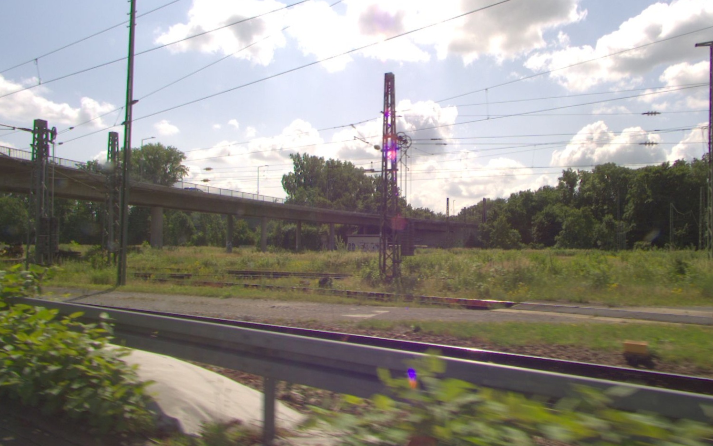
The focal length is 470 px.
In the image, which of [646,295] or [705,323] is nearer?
[705,323]

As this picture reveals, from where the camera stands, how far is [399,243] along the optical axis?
21.3 meters

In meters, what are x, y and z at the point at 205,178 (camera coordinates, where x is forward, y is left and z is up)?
(30.77, 9.52, 2.68)

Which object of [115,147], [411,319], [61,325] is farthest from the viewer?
[115,147]

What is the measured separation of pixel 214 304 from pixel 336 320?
4.41 metres

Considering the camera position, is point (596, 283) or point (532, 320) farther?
point (596, 283)

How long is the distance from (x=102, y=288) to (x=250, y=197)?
187 feet

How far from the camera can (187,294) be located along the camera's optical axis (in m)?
15.7

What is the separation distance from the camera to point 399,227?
69.9ft

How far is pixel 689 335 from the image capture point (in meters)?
8.03

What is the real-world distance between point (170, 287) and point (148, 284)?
2.16 m

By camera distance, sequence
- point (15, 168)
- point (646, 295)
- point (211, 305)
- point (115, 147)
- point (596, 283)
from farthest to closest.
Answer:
point (15, 168) > point (115, 147) > point (596, 283) > point (646, 295) > point (211, 305)

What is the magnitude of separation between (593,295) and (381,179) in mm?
10107

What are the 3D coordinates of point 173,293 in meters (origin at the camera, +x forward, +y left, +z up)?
(15.92, 5.96, -2.24)

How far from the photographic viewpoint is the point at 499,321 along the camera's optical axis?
31.5ft

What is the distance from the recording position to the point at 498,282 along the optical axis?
56.6ft

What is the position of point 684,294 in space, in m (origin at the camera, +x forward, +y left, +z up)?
(14.28, -10.64, -2.22)

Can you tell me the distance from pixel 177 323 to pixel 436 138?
1333 cm

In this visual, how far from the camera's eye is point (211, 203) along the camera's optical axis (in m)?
70.8

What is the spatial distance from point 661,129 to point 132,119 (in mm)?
21798

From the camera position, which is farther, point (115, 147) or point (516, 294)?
point (115, 147)

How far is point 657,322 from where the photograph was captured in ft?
32.6

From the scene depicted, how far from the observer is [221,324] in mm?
10189
